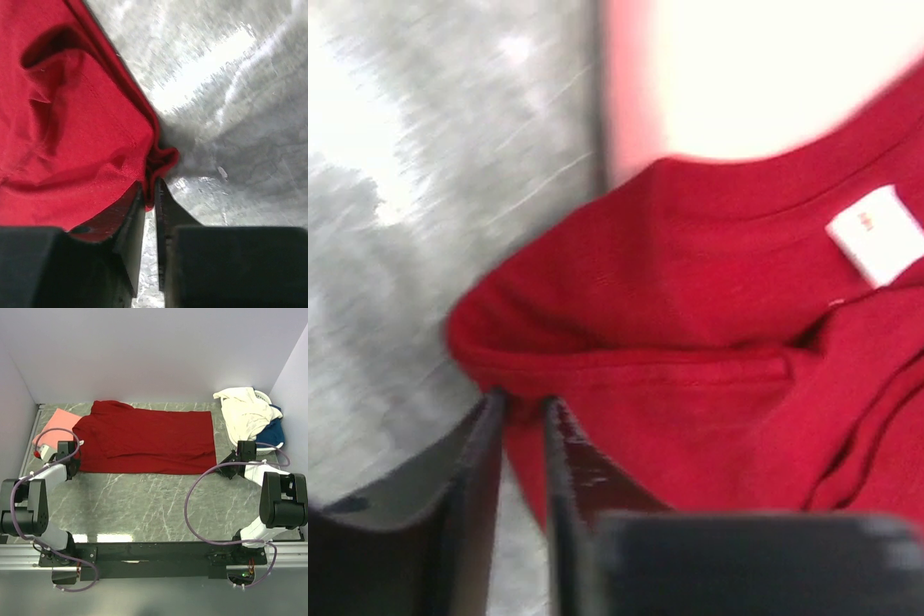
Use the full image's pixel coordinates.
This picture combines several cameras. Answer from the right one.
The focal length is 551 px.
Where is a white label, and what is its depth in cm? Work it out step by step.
Location: (879, 235)
Endpoints: (855, 203), (905, 268)
Size in the image = √((905 - 855)² + (268 - 203)²) = 82 px
Actual size ≈ 2.6 cm
Depth = focal length · actual size / size in the image = 551 · 2.6 / 82 = 17.5 cm
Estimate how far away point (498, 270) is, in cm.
15.2
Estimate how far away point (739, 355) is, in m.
0.164
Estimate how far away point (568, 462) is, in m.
0.096
